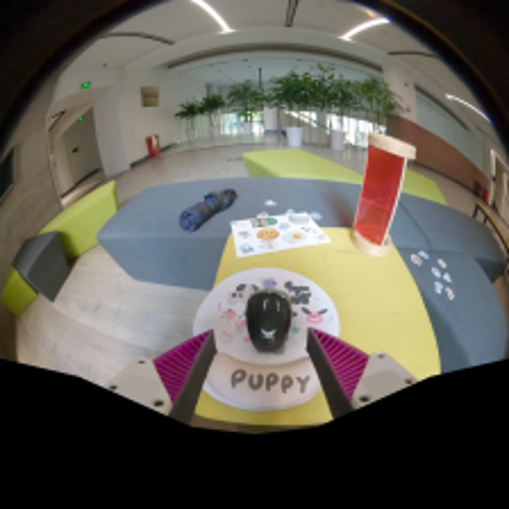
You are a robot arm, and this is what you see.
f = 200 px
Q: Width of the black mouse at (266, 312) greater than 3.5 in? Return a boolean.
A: False
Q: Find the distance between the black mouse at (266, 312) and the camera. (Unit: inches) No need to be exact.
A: 10 in
